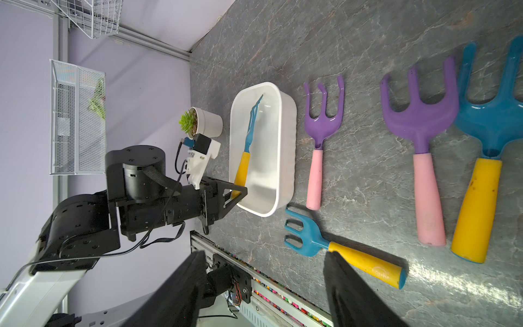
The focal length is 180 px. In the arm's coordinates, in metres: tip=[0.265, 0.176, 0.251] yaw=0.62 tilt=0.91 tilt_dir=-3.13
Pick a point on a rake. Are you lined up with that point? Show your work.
Rake: pixel (243, 165)
Spot straight below the gripper: (387, 198)
Offset right in the image ≈ -0.246 m
Offset up in the image ≈ 0.039 m
Image right, in the arm's axes = (cos(yaw), sin(yaw)) = (cos(0.62), sin(0.62)) = (0.814, 0.581)
Image up, in the arm's axes = (-sin(yaw), cos(yaw)) = (-0.581, 0.814)
Move = offset right × image right + offset up × image up = -0.246 × (0.814, 0.581) + 0.039 × (-0.581, 0.814) = (-0.223, -0.111) m
New position = tip + move = (0.265, 0.176) + (-0.223, -0.111) = (0.042, 0.065) m
Length of the move = √((-0.223)² + (-0.111)²) = 0.249 m
Lined up (within 0.02 m)? 0.249 ≥ 0.02, so no
